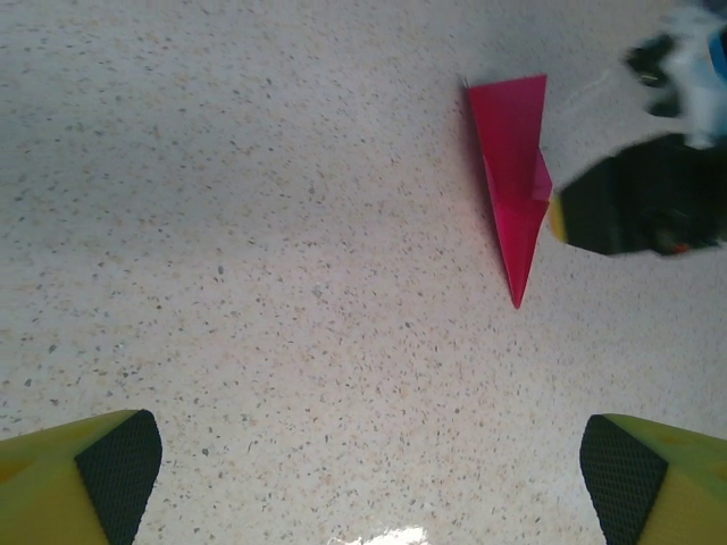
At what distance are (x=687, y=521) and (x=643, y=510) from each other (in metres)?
0.011

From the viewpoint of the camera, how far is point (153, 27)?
28.6 cm

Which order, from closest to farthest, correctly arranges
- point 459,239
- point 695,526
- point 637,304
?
point 695,526, point 459,239, point 637,304

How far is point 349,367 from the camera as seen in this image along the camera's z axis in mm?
298

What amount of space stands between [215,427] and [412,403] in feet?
0.442

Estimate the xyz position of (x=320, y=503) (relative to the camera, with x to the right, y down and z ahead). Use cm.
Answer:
(-2.6, 14.3, 27.1)

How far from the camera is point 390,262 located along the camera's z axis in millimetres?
329

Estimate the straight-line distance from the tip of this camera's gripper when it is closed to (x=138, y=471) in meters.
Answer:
0.046

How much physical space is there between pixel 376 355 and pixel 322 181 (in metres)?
0.130

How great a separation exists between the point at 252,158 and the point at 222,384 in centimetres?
14.8

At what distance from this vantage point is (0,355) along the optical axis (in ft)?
0.713

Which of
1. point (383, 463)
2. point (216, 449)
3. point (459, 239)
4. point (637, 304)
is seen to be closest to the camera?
point (216, 449)

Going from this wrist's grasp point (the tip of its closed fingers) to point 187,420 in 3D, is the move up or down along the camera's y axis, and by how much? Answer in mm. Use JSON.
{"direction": "down", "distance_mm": 50}

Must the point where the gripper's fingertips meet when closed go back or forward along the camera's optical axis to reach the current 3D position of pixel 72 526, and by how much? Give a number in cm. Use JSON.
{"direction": "back", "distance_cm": 2.5}

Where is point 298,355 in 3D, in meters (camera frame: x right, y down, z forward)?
(-0.042, 0.054, 0.284)

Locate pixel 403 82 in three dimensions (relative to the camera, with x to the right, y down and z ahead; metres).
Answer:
(0.034, -0.160, 0.372)

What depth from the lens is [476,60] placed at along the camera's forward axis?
41.8 centimetres

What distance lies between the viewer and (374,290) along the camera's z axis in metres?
0.319

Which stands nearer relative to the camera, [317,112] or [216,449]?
[216,449]

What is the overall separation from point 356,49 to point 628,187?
0.758 ft

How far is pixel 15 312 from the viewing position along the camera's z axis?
223 mm

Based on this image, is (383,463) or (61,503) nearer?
(61,503)

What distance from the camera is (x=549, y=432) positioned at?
364 millimetres

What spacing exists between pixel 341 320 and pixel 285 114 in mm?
152

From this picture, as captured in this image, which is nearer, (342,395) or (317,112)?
(342,395)

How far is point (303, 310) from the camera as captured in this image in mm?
292

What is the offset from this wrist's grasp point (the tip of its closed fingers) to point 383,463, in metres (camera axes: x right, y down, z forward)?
(0.012, 0.094, 0.202)
